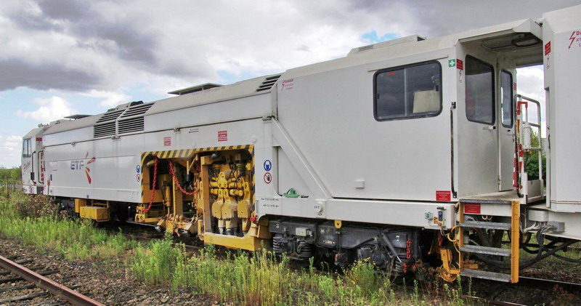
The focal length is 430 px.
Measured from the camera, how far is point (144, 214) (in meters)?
9.93

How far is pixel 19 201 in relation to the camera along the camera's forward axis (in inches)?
535

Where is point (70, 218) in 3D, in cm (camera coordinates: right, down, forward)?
(-642, 191, 1270)

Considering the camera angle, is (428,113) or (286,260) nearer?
(428,113)

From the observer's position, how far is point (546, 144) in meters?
4.89

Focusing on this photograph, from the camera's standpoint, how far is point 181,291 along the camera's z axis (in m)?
5.94

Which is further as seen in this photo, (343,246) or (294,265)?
(294,265)

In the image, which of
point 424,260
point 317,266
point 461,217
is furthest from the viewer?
point 317,266

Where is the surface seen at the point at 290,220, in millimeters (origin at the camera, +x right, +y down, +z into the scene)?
(-6, 1093, 7027)

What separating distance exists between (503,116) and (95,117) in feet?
33.1

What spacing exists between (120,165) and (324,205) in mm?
6274

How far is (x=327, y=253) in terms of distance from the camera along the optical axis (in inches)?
264

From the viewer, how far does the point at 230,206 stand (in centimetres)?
799

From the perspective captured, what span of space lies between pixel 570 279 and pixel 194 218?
6772 millimetres

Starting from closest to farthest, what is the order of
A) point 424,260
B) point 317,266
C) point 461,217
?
point 461,217 → point 424,260 → point 317,266

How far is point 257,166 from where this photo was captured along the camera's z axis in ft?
23.8

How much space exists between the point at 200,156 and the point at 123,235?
4024 mm

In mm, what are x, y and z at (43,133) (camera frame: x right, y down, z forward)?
(-8198, -650, 14398)

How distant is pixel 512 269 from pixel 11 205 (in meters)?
14.4

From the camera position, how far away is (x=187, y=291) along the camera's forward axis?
19.6 feet

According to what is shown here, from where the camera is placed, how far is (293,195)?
6.74 m

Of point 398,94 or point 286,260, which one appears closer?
point 398,94

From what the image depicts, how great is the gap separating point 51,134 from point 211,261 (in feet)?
31.8
